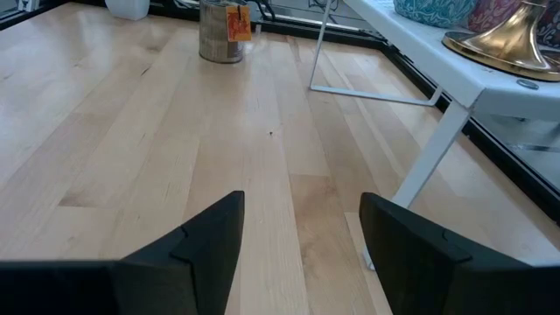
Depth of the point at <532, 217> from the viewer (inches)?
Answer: Around 11.8 inches.
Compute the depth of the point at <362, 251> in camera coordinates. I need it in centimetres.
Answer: I'd estimate 23.0 centimetres.
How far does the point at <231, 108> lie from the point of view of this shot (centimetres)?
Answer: About 37.0 centimetres from the camera.
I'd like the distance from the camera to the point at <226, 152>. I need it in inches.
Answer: 11.7 inches, roughly.
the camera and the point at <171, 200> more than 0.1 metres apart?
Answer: Yes.
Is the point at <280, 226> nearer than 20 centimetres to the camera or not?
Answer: No.
